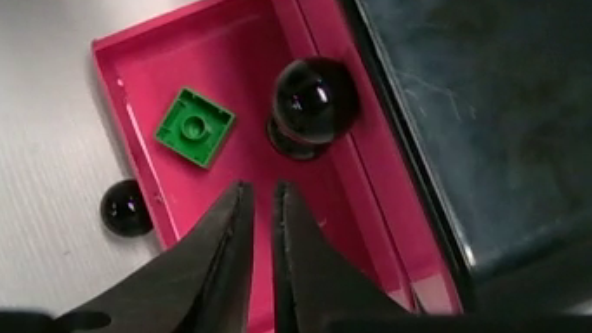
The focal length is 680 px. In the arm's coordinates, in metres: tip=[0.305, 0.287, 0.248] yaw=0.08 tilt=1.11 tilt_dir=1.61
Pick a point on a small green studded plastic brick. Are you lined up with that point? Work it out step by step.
Small green studded plastic brick: at (193, 129)
Spot straight below the gripper: (254, 215)
Error right in the image ≈ -0.027 m
Error up in the image ≈ 0.059 m
Image right, in the arm's axes = (cos(yaw), sin(yaw)) = (cos(0.08), sin(0.08)) = (0.997, 0.080)
Image up, in the arm's axes = (-sin(yaw), cos(yaw)) = (-0.080, 0.997)
Move = error right × image right + error up × image up = -0.027 × (0.997, 0.080) + 0.059 × (-0.080, 0.997) = (-0.032, 0.057) m
Goal = tip + move = (0.305, 0.287) + (-0.032, 0.057) = (0.273, 0.344) m
Length of the move = √((-0.032)² + 0.057²) = 0.065 m
Lined up (within 0.02 m)? 0.065 ≥ 0.02, so no
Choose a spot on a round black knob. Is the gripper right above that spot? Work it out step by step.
Round black knob: at (124, 212)
Spot straight below the gripper: (254, 215)
Error right in the image ≈ -0.059 m
Error up in the image ≈ 0.013 m
Image right, in the arm's axes = (cos(yaw), sin(yaw)) = (cos(0.08), sin(0.08)) = (0.997, 0.080)
Image up, in the arm's axes = (-sin(yaw), cos(yaw)) = (-0.080, 0.997)
Move = error right × image right + error up × image up = -0.059 × (0.997, 0.080) + 0.013 × (-0.080, 0.997) = (-0.060, 0.008) m
Goal = tip + move = (0.305, 0.287) + (-0.060, 0.008) = (0.245, 0.295) m
Length of the move = √((-0.060)² + 0.008²) = 0.061 m
Lined up (within 0.02 m)? 0.061 ≥ 0.02, so no
